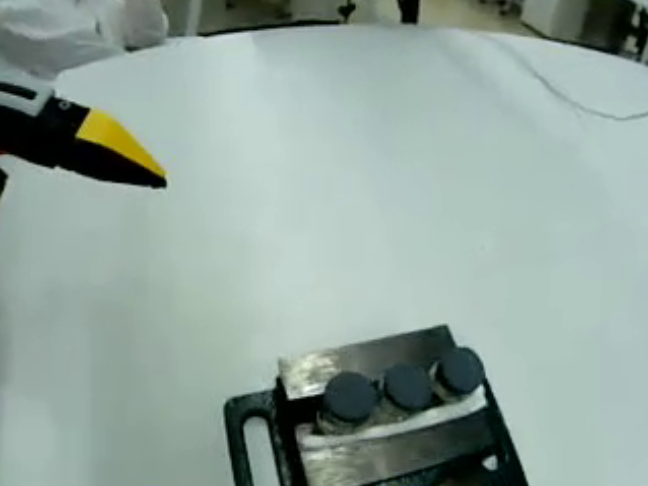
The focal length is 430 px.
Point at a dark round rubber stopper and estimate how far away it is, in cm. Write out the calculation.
Position in the image: (352, 395)
Endpoints: (325, 389), (374, 405)
Apparent size = √((374 − 325)² + (405 − 389)²) = 52 px
Physical size ≈ 1.8 cm
Depth = focal length × physical size ÷ apparent size = 430 × 1.8 ÷ 52 = 14.9 cm
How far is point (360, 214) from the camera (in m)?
0.286
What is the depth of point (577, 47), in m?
0.545
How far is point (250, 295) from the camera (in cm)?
25.0
